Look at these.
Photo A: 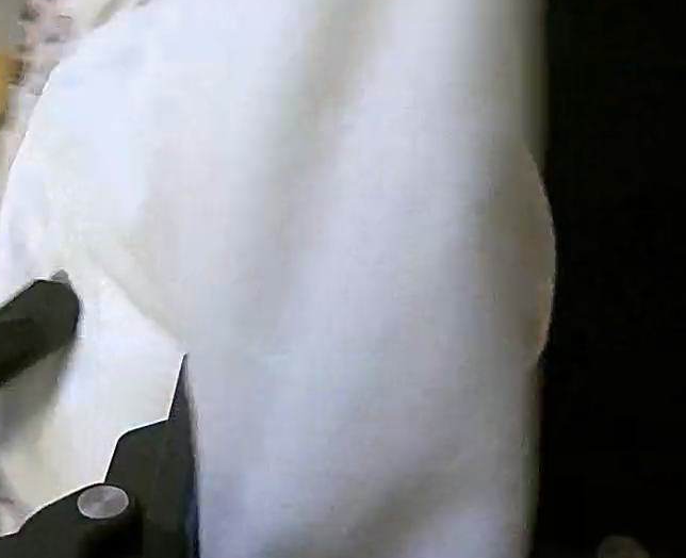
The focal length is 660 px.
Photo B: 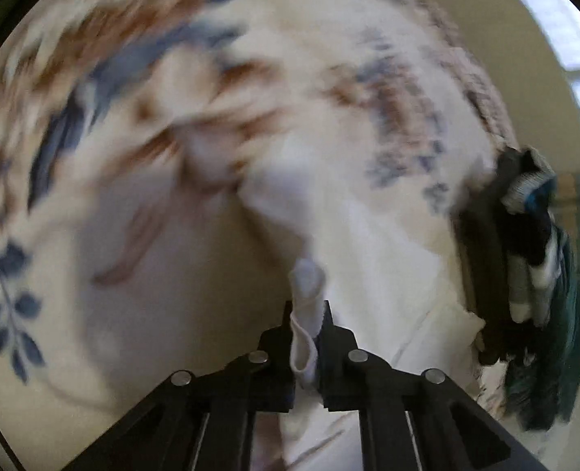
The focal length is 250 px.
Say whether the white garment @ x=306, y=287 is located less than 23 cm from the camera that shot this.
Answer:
yep
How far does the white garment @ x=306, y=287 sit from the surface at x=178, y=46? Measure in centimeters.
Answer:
approx. 17.0 cm
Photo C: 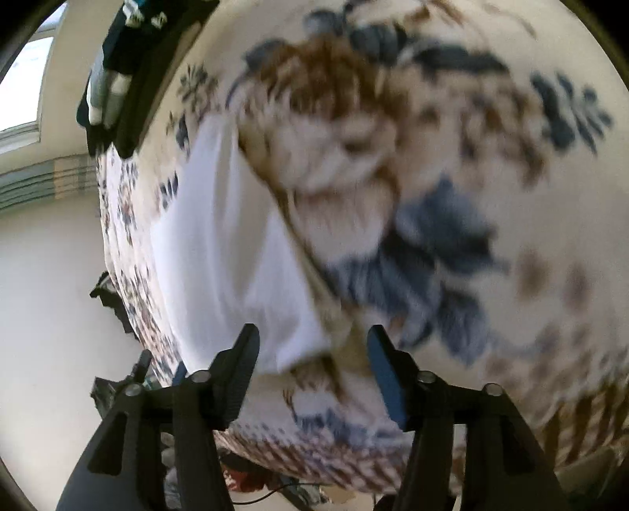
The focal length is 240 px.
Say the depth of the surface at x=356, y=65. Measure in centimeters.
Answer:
approx. 13.8 cm
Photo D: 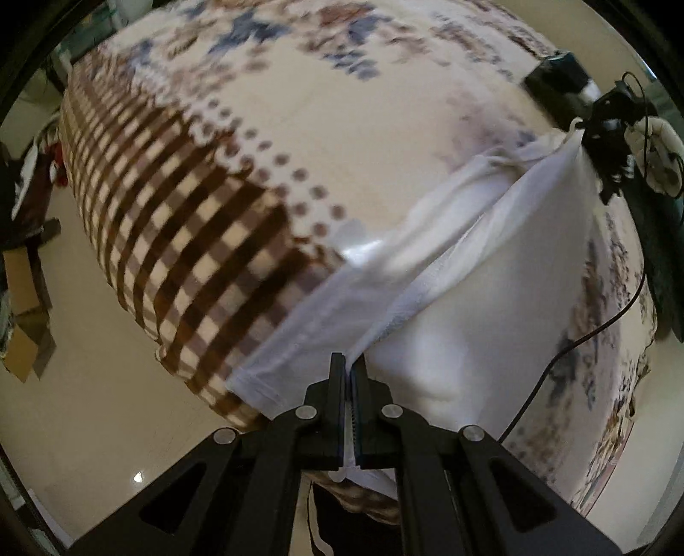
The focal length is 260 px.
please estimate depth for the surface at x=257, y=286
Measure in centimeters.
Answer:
approx. 17.7 cm
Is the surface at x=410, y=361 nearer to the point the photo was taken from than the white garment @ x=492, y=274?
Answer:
yep
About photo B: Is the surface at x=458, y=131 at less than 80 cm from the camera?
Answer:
yep
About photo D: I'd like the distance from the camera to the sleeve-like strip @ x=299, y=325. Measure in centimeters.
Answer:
approx. 17.7 cm
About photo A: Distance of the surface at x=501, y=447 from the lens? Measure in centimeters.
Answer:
approx. 6.6 cm
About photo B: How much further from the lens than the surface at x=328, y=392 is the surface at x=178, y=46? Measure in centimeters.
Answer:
approx. 5.2 cm
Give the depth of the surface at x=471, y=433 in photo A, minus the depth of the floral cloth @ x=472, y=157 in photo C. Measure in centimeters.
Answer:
-4.9 cm
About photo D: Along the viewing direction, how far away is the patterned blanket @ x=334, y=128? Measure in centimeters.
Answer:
approx. 19.9 cm
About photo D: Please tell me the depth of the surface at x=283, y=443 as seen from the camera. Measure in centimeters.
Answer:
approx. 6.2 cm
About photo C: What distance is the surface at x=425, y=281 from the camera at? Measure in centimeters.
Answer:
approx. 15.2 cm
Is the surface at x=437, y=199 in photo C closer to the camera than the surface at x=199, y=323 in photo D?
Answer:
yep
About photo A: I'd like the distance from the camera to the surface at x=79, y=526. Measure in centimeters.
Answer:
approx. 7.1 cm
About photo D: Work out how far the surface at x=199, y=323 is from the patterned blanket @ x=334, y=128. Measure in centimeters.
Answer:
approx. 19.6 cm
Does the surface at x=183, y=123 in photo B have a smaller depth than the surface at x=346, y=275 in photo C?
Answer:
yep
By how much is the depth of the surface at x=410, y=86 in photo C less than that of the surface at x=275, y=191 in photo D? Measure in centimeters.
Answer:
6.0 cm
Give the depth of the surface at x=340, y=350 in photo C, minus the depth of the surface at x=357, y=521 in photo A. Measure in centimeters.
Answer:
13.5 cm
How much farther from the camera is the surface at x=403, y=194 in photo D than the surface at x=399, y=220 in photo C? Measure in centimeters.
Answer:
5.2 cm
